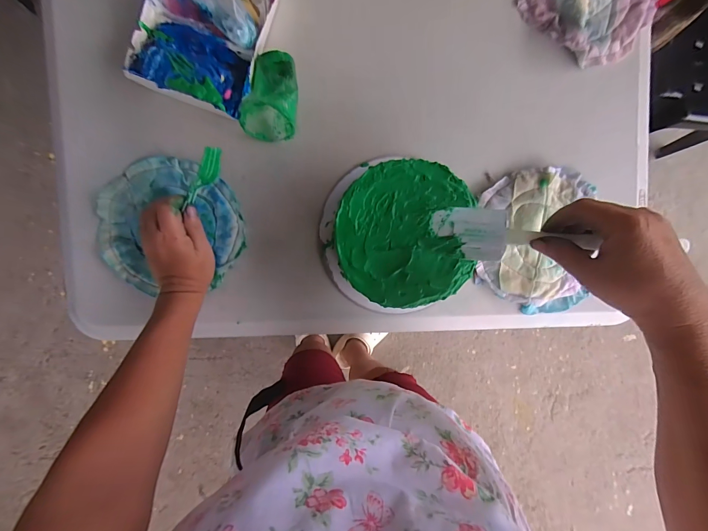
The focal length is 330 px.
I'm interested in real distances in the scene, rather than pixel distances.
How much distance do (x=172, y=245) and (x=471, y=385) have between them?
3.632 ft

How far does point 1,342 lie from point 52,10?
1.277 metres

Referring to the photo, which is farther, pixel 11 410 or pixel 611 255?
pixel 11 410

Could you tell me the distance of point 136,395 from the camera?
0.973 feet

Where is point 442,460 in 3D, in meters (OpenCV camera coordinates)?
(0.065, 0.141, 0.239)

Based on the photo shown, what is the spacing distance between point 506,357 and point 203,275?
3.624 feet

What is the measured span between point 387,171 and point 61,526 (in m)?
0.368

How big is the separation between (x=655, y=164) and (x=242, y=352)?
155.5 cm

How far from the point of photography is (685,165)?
3.578 ft

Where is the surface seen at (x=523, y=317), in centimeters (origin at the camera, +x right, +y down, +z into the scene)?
(22.6, 6.9, 44.0)

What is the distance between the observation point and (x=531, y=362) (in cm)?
116.8

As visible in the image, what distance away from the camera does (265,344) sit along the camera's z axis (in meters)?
1.160

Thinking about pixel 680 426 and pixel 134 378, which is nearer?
pixel 680 426

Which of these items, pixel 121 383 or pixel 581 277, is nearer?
pixel 581 277

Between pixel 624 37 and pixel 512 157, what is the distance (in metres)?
0.195

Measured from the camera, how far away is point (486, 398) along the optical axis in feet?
3.850

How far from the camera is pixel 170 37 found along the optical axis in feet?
1.239

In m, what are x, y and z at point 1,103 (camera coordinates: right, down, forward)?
(-1.126, -0.518, 1.084)

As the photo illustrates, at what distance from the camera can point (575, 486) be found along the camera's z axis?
1158 millimetres

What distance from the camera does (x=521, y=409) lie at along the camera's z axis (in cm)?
117.5

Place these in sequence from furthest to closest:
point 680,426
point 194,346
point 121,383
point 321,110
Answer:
point 194,346
point 321,110
point 121,383
point 680,426

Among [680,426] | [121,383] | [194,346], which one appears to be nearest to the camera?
[680,426]

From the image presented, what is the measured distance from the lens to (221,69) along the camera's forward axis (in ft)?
1.246
